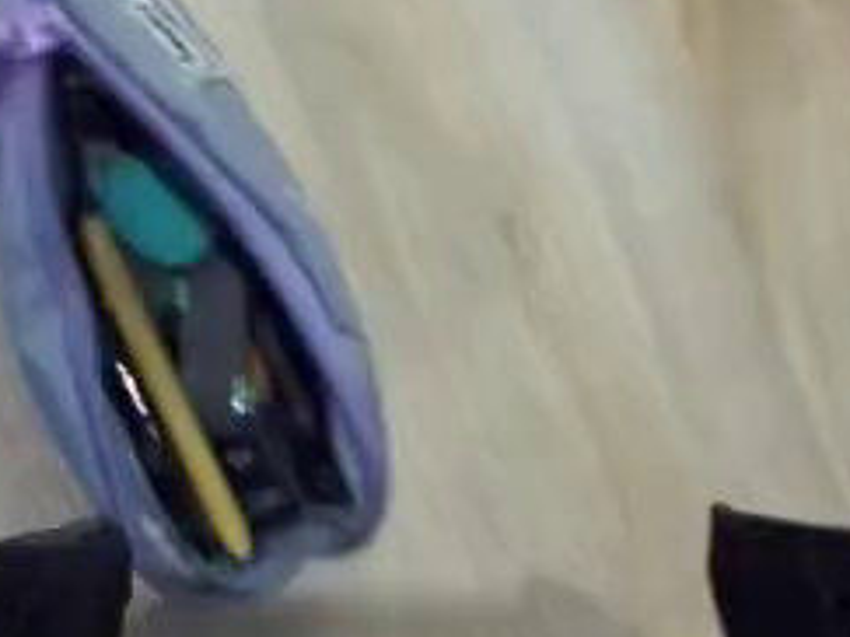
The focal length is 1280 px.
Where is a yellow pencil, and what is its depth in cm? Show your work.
Pixel: (197, 439)
Endpoints: (84, 219), (244, 561)
Size in the image = sqrt((244 - 84)^2 + (561 - 219)^2) = 378 px
Real size: about 11.3 cm
Depth = focal length * real size / size in the image = 1280 * 11.3 / 378 = 38.3 cm
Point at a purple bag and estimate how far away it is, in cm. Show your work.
Pixel: (64, 15)
Endpoints: (4, 308), (289, 175)
Size in the image = sqrt((289 - 4)^2 + (308 - 175)^2) = 315 px
Real size: about 8.3 cm
Depth = focal length * real size / size in the image = 1280 * 8.3 / 315 = 33.7 cm
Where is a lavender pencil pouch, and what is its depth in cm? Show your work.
Pixel: (96, 103)
Endpoints: (6, 312), (288, 171)
Size in the image = sqrt((288 - 6)^2 + (312 - 171)^2) = 315 px
Real size: about 8.3 cm
Depth = focal length * real size / size in the image = 1280 * 8.3 / 315 = 33.7 cm
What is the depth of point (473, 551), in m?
0.439
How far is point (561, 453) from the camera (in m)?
0.447
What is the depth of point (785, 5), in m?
0.475
